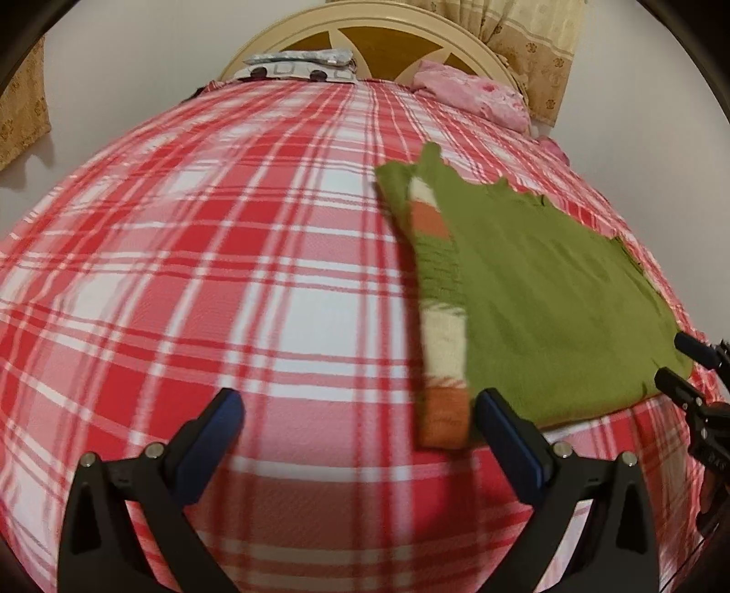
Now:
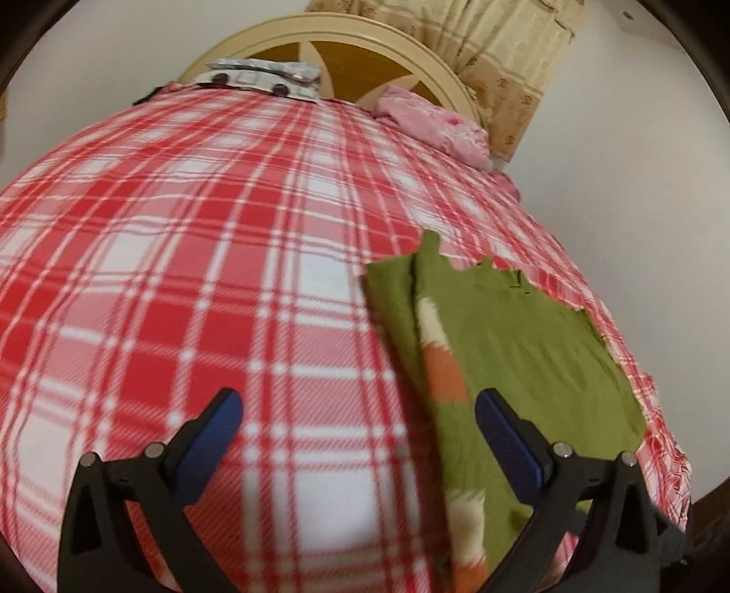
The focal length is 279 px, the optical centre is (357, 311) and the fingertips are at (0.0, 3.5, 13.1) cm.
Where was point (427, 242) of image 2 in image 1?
[429, 150]
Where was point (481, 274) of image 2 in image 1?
[496, 189]
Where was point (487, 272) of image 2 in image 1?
[504, 190]
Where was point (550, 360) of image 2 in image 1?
[570, 257]
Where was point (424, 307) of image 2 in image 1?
[416, 183]
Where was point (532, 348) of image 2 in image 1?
[548, 244]
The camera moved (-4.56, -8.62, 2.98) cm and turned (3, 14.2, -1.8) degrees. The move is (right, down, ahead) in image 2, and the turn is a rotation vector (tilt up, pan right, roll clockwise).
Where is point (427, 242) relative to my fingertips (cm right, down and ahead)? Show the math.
Match in image 1: (429, 150)
Lens distortion: too large to triangulate
Depth ~ 23.2 cm
Right of the camera ~ 6.1 cm
Down from the camera ~ -6.0 cm
From the fingertips = (right, down, depth) - fingertips = (6.1, -6.0, 23.2) - (0.0, 3.5, 13.1) = (6.1, -9.5, 10.1) cm
Would closing now pinch that exact spot? no
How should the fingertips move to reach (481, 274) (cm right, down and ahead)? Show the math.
Match in image 1: (496, 189)
Lens distortion: too large to triangulate
Depth ~ 29.8 cm
Right of the camera ~ 14.4 cm
Down from the camera ~ -4.3 cm
From the fingertips = (right, down, depth) - fingertips = (14.4, -4.3, 29.8) - (0.0, 3.5, 13.1) = (14.4, -7.8, 16.7) cm
Would closing now pinch that exact spot? no
